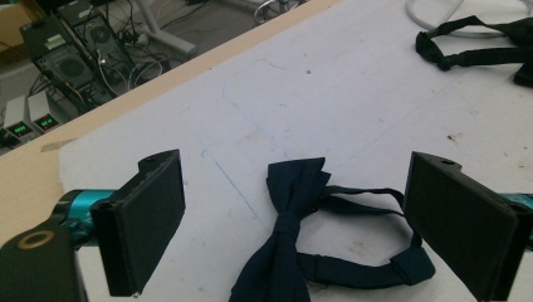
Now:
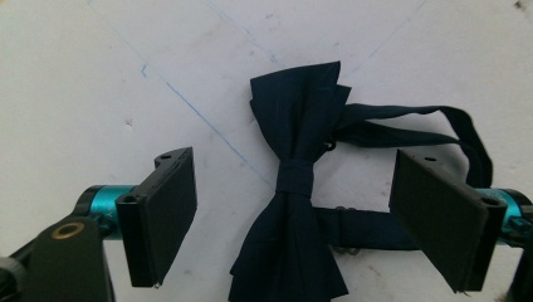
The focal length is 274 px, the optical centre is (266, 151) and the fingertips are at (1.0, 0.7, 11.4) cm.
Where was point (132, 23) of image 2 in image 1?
[202, 126]
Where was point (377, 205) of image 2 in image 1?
[346, 257]
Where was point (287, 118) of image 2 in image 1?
[286, 188]
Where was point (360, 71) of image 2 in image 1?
[342, 167]
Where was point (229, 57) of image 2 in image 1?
[258, 151]
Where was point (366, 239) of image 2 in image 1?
[333, 278]
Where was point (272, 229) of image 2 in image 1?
[264, 256]
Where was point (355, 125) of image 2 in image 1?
[332, 198]
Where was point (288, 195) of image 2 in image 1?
[280, 234]
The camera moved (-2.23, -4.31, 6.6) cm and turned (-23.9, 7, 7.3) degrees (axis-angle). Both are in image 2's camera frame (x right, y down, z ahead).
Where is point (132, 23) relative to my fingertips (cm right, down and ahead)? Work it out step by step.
Match in image 1: (202, 126)
Lens distortion: small, but the point shifts too little to triangulate reliably
Depth by eye ≈ 17.4 cm
Right of the camera = (x - centre x) × depth / focal length = (132 - 266) × 17.4 / 274 = -8.5 cm
Down from the camera = (y - centre y) × depth / focal length = (23 - 151) × 17.4 / 274 = -8.1 cm
From the fingertips = (right, down, depth) - fingertips = (-8.5, -8.1, 17.4) - (1.0, 0.7, 11.4) = (-9.5, -8.8, 6.0) cm
If I closed now, would that point be between the fingertips? no
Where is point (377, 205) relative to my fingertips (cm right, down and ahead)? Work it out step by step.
Match in image 1: (346, 257)
Lens distortion: small
Without the rotation = (346, 257) rotated by (23.9, -7, -7.3) degrees = (311, 129)
Shift in y = 129 - 205 = -76 px
Pixels from centre = 129 - 151 = -22 px
Depth = (focal length × move down - pixels from centre × move ahead) / shift = (274 × (-4.31) - (-22) × 6.6) / (-76) = (-1180.94 - (-145.2)) / (-76) = -1035.74 / (-76) = 13.6 cm
Right of the camera = (x - centre x) × depth / focal length = (377 - 266) × 13.6 / 274 = 5.5 cm
Down from the camera = (y - centre y) × depth / focal length = (205 - 151) × 13.6 / 274 = 2.7 cm
From the fingertips = (right, down, depth) - fingertips = (5.5, 2.7, 13.6) - (1.0, 0.7, 11.4) = (4.5, 2.0, 2.2) cm
If I closed now, would that point be between the fingertips? no
